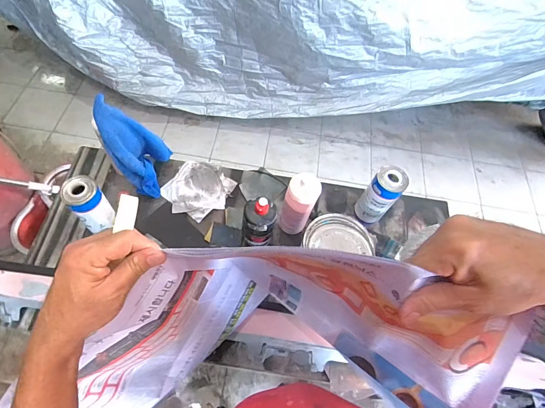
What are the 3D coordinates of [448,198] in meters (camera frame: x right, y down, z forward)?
(1.114, -0.037, 2.191)

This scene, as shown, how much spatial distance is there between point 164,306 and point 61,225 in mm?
764

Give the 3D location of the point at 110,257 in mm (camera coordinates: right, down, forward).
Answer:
(-154, 51, 307)

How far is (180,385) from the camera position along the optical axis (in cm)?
132.5

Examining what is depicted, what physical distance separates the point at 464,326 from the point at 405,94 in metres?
1.862

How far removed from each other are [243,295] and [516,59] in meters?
2.156

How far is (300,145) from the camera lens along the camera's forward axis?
6.989 feet

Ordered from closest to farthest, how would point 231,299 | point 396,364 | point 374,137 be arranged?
point 396,364
point 231,299
point 374,137

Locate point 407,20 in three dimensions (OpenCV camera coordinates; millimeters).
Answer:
(624, -857, 1594)

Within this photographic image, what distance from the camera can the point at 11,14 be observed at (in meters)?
1.872

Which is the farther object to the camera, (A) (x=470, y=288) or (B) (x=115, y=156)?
(B) (x=115, y=156)

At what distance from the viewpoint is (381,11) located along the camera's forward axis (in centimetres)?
156.2

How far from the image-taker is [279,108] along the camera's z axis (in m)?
2.001

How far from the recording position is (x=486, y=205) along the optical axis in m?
2.201

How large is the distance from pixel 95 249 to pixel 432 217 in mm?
1071

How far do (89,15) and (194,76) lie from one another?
0.597m

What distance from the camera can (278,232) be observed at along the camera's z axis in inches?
39.52

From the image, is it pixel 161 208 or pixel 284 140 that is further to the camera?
pixel 284 140

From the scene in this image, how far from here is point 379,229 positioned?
3.547 feet

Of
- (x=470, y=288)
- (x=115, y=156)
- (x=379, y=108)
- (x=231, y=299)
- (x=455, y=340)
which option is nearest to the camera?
(x=470, y=288)

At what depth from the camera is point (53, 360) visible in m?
0.293

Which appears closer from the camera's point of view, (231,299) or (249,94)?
(231,299)

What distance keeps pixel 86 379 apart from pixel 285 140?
1.832 meters
